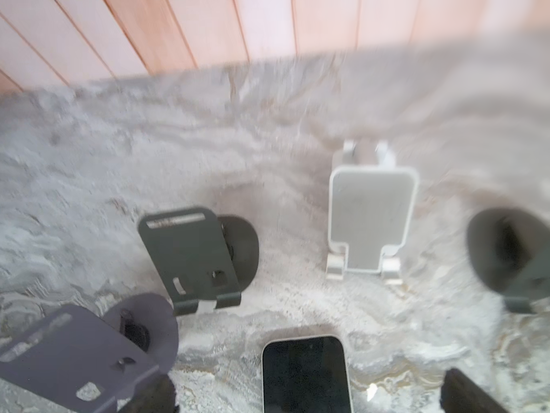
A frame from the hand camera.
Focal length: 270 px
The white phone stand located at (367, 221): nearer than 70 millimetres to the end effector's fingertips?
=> no
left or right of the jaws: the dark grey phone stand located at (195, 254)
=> Easy: left.
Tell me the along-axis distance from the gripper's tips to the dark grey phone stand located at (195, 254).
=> 121 millimetres or so.
